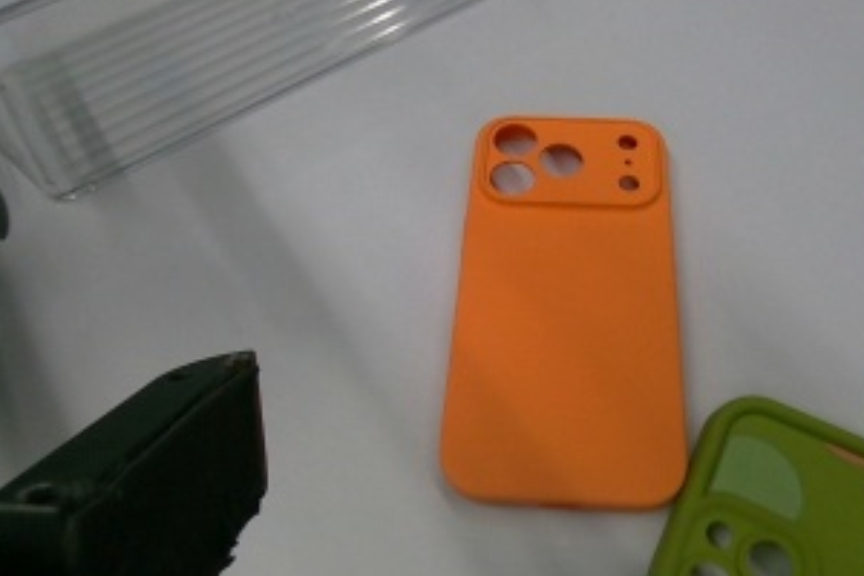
Q1. Which side of the orange phone case seen at (x=565, y=419) would you tap to send it toward the middle of the picture, right or left?
A1. right

Q2. If the robot shifts sideways to the camera's right, does it go away from or toward the orange phone case seen at (x=565, y=419)?
A2. toward

